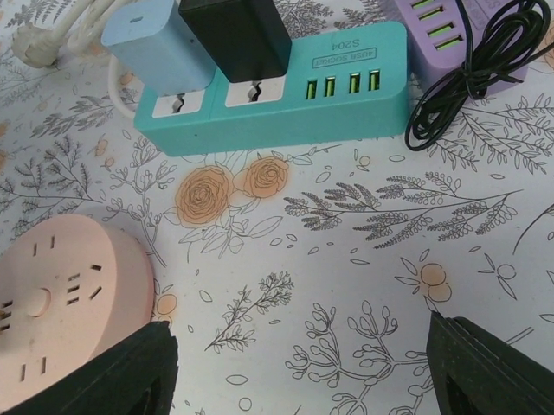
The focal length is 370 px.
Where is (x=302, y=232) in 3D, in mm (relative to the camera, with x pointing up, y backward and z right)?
(-13, -190, 13)

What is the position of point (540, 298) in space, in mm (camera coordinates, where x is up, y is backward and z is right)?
(-36, -139, 104)

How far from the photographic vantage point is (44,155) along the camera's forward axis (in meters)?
0.30

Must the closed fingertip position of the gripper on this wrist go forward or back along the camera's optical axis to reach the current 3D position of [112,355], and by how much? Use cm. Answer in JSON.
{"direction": "back", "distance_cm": 1.9}

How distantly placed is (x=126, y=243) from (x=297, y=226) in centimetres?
9.4

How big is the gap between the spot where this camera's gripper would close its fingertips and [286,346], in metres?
0.08

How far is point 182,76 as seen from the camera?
207mm

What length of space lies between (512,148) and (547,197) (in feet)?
0.09

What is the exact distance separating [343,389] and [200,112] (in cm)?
15.7

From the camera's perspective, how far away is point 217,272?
0.658 ft

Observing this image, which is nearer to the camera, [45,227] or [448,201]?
[448,201]

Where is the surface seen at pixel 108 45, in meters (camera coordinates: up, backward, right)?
(0.082, -0.193, -0.085)

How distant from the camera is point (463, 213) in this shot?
0.533ft

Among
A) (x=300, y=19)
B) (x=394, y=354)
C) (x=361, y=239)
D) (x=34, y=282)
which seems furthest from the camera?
(x=300, y=19)

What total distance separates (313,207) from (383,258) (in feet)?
0.15

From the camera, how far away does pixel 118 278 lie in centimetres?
18.8

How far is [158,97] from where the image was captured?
227 mm

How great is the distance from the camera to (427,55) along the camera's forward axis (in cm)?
16.7

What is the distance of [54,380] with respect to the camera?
0.583 ft

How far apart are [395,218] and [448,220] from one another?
0.079ft

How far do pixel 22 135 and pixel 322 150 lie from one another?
0.27m

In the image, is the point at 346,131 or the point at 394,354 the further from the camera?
the point at 346,131

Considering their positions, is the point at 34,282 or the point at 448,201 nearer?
the point at 448,201

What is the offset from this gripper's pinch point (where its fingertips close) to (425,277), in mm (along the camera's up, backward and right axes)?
(4, -64, 57)

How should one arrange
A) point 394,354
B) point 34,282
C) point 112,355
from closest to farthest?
point 112,355 < point 394,354 < point 34,282

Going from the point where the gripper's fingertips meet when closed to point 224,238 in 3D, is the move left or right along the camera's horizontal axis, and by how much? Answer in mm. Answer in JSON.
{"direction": "left", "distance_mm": 37}

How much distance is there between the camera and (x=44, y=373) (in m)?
0.18
